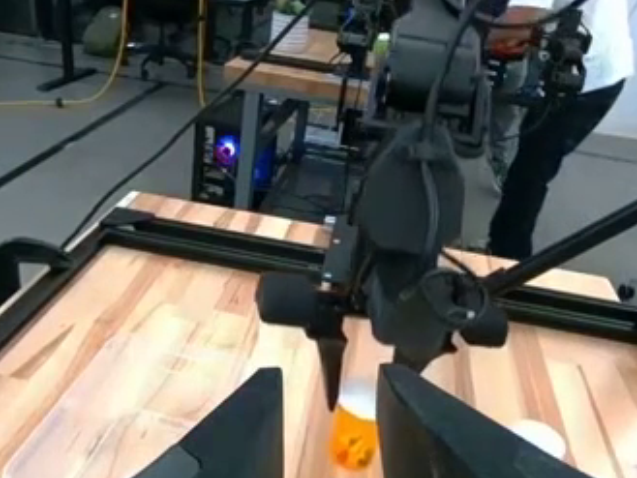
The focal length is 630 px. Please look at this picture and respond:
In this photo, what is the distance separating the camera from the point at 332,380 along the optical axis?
0.481 metres

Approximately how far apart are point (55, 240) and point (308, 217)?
3.551ft

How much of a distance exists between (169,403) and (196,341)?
10.6 cm

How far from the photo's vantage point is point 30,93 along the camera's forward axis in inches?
173.35

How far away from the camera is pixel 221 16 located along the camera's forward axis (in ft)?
14.838

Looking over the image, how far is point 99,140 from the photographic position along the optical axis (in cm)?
379.8

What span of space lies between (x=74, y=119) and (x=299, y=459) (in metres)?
3.985

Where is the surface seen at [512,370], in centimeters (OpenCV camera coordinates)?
(22.0, 15.1, 72.2)

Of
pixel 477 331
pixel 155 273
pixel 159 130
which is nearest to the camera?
pixel 477 331

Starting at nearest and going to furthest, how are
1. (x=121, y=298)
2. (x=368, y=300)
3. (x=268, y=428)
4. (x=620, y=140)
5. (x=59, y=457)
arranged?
(x=268, y=428) → (x=368, y=300) → (x=59, y=457) → (x=121, y=298) → (x=620, y=140)

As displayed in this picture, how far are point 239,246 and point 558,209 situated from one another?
2.919m

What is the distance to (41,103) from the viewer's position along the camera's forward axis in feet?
14.014

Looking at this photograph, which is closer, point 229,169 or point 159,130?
point 229,169

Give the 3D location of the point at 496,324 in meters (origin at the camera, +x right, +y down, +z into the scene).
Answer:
(0.132, 0.064, 0.472)

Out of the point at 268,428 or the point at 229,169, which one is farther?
the point at 229,169

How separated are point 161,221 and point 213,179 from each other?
2168 millimetres

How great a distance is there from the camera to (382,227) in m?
0.376

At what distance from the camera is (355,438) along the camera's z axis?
0.513 m

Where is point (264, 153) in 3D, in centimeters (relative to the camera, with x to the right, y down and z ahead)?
(-24.4, -37.2, 280.0)

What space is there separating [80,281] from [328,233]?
1.246 ft

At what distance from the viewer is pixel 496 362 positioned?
73.4cm

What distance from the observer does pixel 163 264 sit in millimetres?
832

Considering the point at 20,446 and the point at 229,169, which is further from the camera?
the point at 229,169
